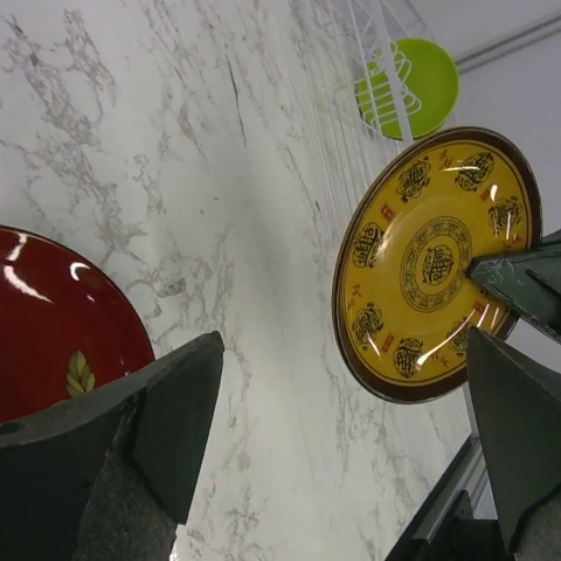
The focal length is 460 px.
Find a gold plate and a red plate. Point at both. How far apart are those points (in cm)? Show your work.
Gold plate: pixel (455, 199), depth: about 23.4 cm
Red plate: pixel (53, 332), depth: about 22.6 cm
Difference across the image: about 21.2 cm
Depth difference = 23.4 - 22.6 = 0.8 cm
Total distance = sqrt(difference across the image^2 + depth difference^2) = sqrt(21.2^2 + 0.8^2) = 21.2 cm
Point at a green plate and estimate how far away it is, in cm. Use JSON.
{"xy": [431, 81], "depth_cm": 67.4}
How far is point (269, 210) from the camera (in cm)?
42.9
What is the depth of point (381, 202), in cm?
20.3
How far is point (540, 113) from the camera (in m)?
0.838
